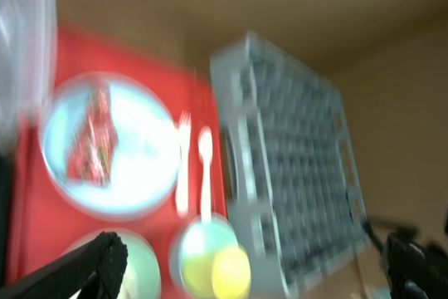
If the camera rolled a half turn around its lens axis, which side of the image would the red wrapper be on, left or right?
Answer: right
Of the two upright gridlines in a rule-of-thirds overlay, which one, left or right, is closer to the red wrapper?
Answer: left
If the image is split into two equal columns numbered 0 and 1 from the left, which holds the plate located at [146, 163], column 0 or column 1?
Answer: column 0
